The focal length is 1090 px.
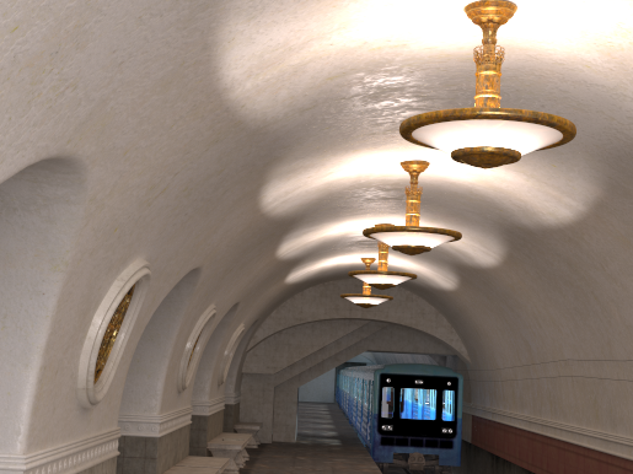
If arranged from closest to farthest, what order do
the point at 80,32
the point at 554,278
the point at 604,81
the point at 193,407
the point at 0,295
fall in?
the point at 80,32 < the point at 0,295 < the point at 604,81 < the point at 554,278 < the point at 193,407

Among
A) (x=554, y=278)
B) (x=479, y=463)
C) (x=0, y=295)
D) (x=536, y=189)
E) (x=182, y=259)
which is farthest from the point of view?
(x=479, y=463)

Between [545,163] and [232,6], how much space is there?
17.5ft

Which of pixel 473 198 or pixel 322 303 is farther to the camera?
pixel 322 303

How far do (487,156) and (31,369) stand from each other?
10.1 ft

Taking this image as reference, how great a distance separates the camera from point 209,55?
19.0ft

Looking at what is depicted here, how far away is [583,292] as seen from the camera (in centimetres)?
1324

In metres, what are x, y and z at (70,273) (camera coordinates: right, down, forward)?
(-1.52, 0.22, 6.71)

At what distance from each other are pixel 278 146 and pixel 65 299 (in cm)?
265

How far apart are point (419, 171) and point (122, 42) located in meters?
6.64

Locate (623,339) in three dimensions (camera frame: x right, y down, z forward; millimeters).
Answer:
(3531, 1181, 12602)

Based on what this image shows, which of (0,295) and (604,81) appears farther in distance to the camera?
(604,81)

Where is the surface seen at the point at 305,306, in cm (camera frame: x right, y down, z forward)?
(-26, 162, 2542)

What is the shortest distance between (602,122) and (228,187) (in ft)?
10.1

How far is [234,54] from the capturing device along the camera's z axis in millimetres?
6020

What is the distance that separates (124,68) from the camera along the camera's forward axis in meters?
5.10

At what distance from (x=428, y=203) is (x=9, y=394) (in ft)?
25.6

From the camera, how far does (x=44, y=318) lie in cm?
672

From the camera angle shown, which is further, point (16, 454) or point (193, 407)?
point (193, 407)

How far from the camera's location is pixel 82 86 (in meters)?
4.86

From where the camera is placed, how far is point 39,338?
675 cm

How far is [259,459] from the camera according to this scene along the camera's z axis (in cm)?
2175

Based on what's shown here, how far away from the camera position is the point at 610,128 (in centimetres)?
827
